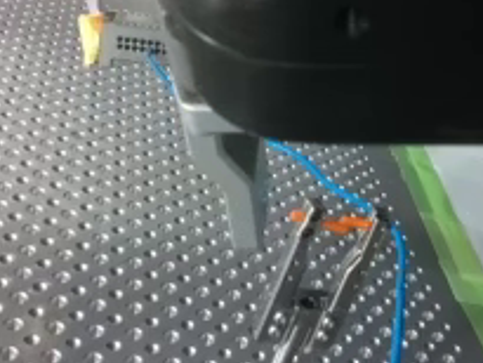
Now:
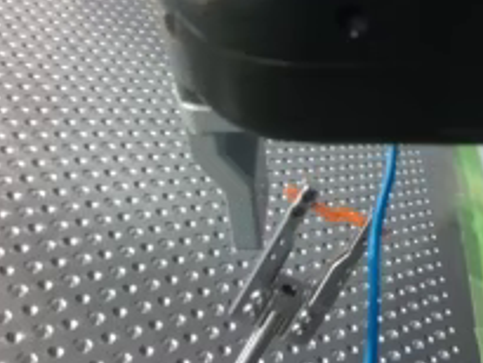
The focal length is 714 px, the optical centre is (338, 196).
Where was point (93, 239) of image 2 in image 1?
[64, 254]
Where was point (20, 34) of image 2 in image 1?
out of view
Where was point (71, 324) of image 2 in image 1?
[74, 342]
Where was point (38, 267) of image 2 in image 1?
[22, 297]
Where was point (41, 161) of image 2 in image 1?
out of view
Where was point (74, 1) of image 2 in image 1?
out of view
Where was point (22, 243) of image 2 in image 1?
out of view
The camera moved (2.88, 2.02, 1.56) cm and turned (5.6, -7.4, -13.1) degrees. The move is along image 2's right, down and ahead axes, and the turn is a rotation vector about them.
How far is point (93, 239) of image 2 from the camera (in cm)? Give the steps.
Match in image 1: (64, 254)
Lens distortion: small
With the camera's turn undone = (64, 254) rotated by (-5.6, 7.4, 13.1) degrees = (149, 269)
Parallax in x = 149 − 93 = 56 px
Pixels from centre = 149 − 338 = -189 px
Depth = (focal length × move right − pixels from centre × move ahead) ÷ parallax = (714 × 2.88 − (-189) × 1.56) ÷ 56 = (2056.32 − (-294.84)) ÷ 56 = 2351.16 ÷ 56 = 42.0 cm
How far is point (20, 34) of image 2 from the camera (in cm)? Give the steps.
Match in image 1: out of view, so can't triangulate
Depth ≈ 56.7 cm
